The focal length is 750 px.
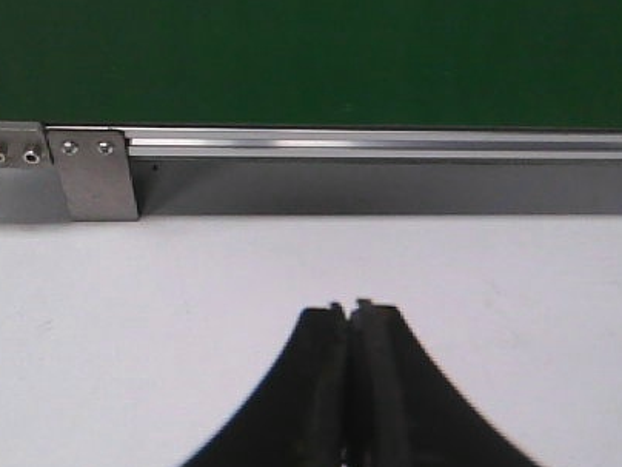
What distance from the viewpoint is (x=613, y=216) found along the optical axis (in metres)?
0.419

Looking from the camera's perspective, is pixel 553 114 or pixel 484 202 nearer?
pixel 553 114

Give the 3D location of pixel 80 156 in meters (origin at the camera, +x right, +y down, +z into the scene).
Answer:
(-0.107, -0.036, 0.356)

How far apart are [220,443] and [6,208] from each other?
355 mm

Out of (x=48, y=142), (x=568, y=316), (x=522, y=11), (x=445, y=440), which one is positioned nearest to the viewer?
(x=445, y=440)

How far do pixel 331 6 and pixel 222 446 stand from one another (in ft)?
1.160

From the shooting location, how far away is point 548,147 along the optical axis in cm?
36.7

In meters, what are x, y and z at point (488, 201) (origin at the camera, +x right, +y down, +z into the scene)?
(0.100, -0.018, 0.421)

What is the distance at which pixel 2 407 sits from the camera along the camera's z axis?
342 millimetres

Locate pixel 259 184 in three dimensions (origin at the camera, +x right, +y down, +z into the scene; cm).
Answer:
(-2.9, -2.7, 41.9)

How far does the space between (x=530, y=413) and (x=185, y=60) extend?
23.5cm

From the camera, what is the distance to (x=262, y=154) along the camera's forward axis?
14.31 inches

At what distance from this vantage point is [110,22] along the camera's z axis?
1.264ft

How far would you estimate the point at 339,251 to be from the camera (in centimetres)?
39.7

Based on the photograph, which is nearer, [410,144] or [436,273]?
[410,144]

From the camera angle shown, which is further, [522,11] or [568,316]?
[522,11]

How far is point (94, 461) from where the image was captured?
0.331 meters

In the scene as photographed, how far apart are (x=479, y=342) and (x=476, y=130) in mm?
104

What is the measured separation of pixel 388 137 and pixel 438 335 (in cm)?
10.0

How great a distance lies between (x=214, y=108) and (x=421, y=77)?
105 mm

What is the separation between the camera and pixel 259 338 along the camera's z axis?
1.203 feet

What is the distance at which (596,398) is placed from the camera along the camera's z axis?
357 mm

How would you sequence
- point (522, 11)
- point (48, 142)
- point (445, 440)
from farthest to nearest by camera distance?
point (522, 11)
point (48, 142)
point (445, 440)
